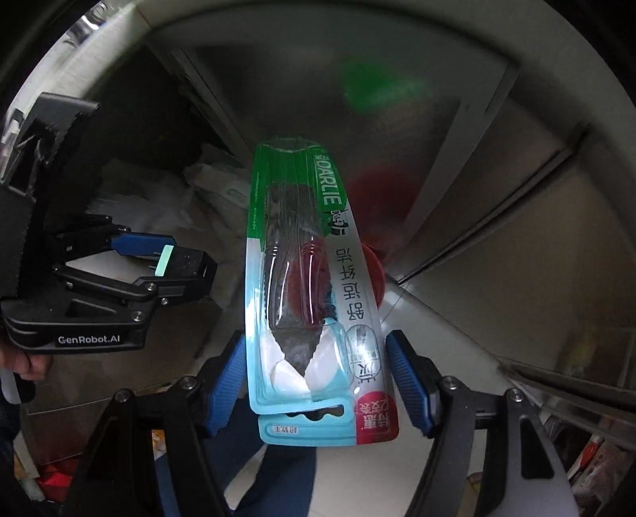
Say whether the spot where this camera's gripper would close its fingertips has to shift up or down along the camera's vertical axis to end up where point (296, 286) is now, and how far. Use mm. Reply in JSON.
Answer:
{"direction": "up", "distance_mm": 28}

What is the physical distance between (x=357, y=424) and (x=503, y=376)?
37.44 inches

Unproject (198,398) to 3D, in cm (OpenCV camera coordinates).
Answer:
(-4.1, 4.4, 6.5)

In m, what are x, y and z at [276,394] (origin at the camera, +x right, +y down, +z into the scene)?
(-0.019, 0.053, 0.091)

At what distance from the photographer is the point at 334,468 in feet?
2.260

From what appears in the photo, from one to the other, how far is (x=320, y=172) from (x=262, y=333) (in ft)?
0.360

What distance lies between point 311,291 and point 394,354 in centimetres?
4.9

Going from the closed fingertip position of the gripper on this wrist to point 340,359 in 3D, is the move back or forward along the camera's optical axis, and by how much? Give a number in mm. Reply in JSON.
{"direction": "back", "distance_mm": 28}

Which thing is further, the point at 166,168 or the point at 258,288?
the point at 166,168

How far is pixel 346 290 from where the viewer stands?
0.387 ft

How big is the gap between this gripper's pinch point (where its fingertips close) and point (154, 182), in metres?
0.492

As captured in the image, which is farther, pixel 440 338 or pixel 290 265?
pixel 440 338

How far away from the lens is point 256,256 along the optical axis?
0.121 meters

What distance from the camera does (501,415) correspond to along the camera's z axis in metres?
0.053

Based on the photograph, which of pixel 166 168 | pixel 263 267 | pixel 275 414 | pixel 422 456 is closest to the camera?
pixel 275 414

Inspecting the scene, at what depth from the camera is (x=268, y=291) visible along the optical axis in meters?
0.114

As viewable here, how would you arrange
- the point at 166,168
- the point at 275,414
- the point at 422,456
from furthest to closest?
the point at 422,456 > the point at 166,168 > the point at 275,414

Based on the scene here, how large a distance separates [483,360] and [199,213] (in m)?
0.995

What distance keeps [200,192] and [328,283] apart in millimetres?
476

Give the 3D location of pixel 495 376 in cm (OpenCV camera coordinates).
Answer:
(65.6, 40.5, 65.9)

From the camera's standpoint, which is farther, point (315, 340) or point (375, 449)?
point (375, 449)

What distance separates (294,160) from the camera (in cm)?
16.0

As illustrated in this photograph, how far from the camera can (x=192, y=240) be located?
474 millimetres

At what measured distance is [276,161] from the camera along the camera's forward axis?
0.518 feet

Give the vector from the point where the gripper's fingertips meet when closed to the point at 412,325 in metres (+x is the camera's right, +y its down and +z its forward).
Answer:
(0.300, 0.150, 0.598)

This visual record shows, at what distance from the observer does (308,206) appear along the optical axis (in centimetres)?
14.0

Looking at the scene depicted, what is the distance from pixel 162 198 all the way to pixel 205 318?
1.170ft
